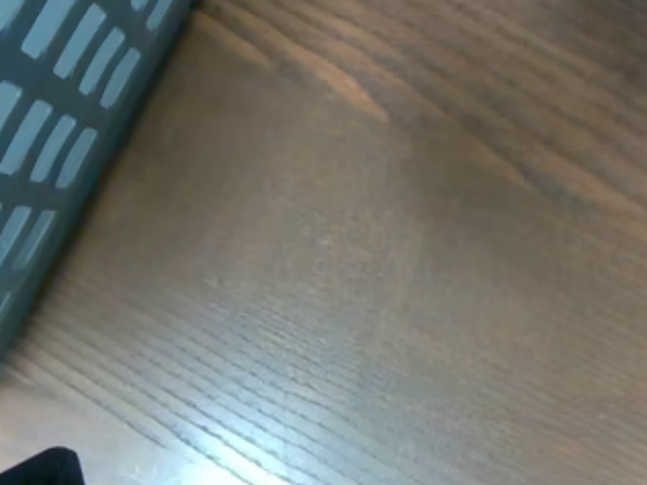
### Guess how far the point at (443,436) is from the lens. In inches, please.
11.9 inches.

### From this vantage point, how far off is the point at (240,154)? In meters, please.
0.322 meters.

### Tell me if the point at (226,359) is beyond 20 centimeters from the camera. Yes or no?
Yes.

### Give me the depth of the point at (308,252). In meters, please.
0.315 meters.

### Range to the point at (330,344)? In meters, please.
0.311 meters.

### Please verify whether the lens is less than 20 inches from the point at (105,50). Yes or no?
Yes.

